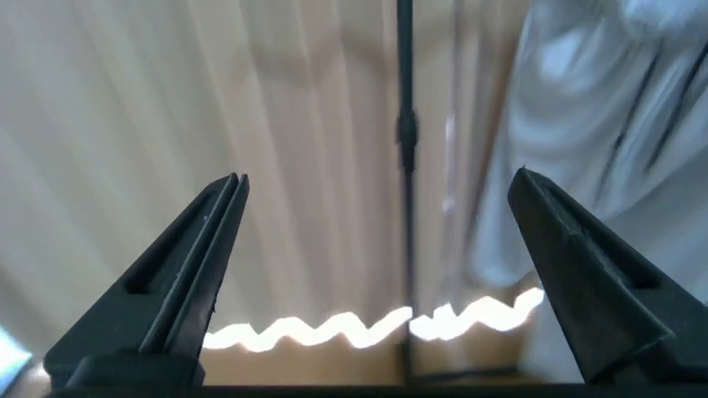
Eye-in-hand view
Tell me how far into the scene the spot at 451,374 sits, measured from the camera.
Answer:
about 96.2 centimetres
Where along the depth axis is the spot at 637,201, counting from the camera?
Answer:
about 45.1 centimetres
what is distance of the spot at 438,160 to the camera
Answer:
about 75.2 centimetres
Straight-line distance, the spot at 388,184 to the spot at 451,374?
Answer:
about 57.0 centimetres
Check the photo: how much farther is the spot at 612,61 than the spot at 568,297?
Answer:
about 33.6 centimetres
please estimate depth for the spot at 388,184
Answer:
about 79.6 centimetres
